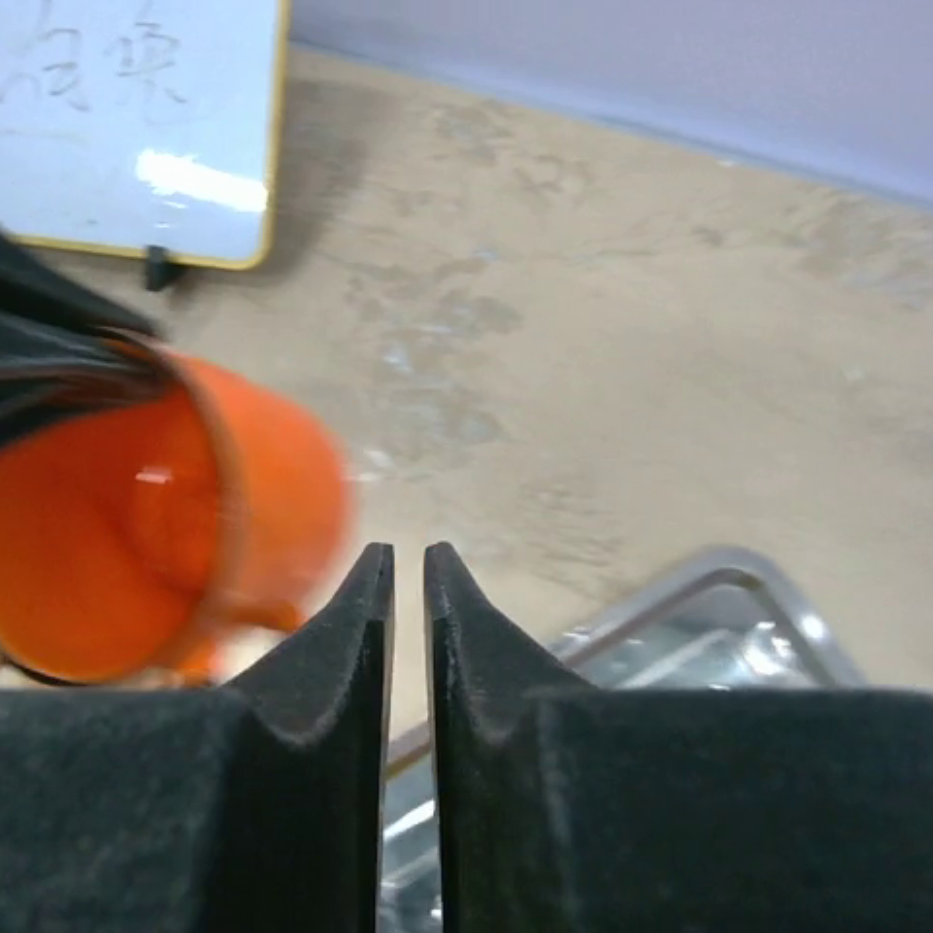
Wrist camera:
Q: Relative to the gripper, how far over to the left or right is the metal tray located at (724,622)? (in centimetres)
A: right 18.0 cm
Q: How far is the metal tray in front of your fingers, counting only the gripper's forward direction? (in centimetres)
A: ~12.9 cm
